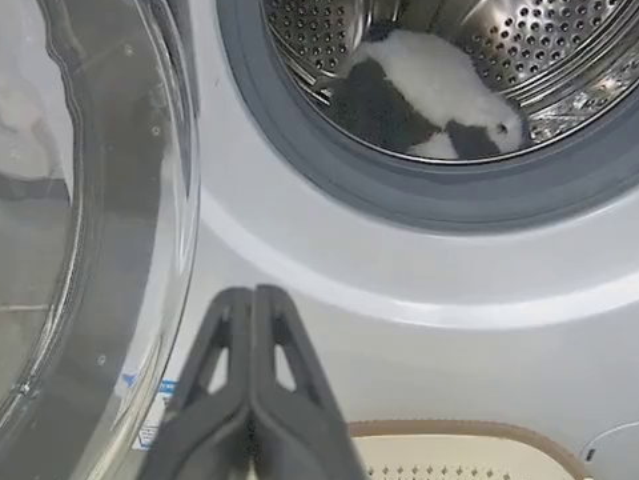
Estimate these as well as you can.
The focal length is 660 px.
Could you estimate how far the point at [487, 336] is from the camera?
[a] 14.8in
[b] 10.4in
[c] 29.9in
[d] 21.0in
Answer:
d
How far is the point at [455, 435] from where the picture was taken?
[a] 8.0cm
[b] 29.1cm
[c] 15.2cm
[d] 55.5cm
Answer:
d
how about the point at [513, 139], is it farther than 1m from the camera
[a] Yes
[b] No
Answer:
b
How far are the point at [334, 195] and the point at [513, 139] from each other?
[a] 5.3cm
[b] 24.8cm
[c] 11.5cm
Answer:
b
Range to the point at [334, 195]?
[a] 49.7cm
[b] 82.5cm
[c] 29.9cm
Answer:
a
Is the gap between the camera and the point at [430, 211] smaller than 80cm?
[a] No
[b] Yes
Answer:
b
